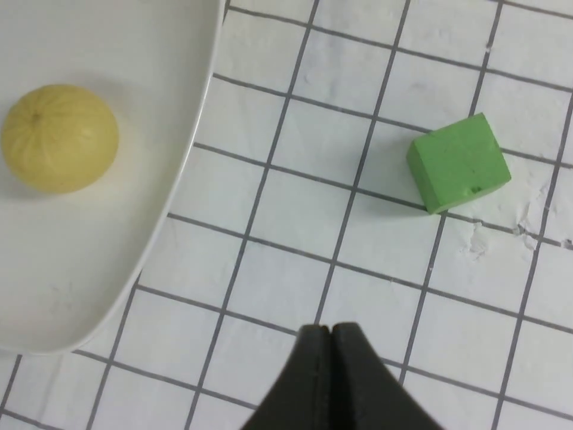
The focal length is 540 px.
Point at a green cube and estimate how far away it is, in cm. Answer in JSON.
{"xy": [455, 159], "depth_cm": 24.7}
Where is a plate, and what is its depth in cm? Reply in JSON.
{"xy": [28, 257], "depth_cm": 28.3}
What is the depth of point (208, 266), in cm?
28.4
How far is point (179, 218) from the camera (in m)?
0.288
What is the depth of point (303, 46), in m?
0.299
